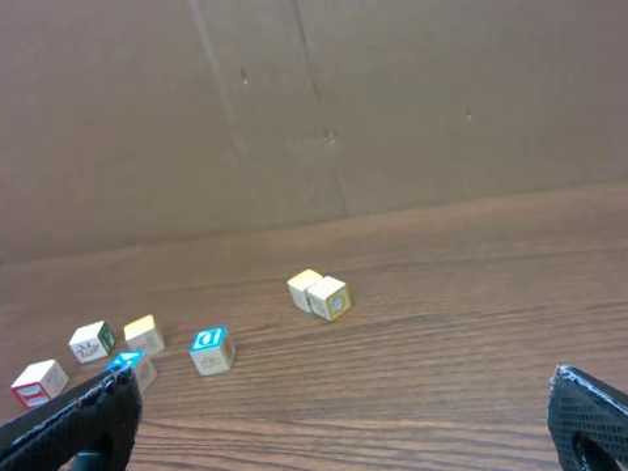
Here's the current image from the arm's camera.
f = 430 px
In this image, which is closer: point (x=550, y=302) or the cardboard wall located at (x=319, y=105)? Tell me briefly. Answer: That would be point (x=550, y=302).
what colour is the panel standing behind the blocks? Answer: greyish brown
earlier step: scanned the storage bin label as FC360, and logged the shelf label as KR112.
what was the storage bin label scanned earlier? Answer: the storage bin label was FC360.
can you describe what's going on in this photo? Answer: several small toy blocks with printed faces sit on a wood-grain surface, most of them grouped toward the left, with two touching each other near the middle. a plain brownish panel stands behind them. dark textured gripper fingers poke in at the lower left and lower right corners.
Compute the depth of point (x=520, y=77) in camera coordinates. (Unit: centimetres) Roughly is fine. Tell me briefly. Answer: Approximately 51 cm.
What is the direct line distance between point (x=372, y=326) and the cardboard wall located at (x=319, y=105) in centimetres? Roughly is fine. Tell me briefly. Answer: That's roughly 33 cm.
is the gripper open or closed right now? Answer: it's open
